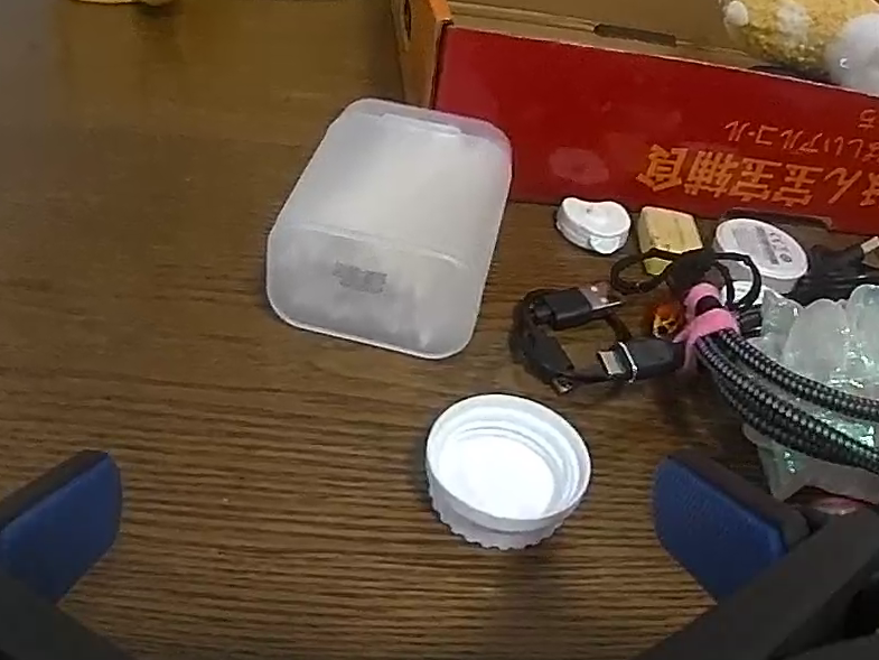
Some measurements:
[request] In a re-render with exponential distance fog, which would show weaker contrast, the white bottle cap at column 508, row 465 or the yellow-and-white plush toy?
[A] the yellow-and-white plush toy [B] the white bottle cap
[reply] A
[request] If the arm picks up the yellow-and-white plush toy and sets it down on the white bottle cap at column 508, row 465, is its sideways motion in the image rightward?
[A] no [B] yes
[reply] A
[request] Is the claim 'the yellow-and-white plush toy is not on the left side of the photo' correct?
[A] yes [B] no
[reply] A
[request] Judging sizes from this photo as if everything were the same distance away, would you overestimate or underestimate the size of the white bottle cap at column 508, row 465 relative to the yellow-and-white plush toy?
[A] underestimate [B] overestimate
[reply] B
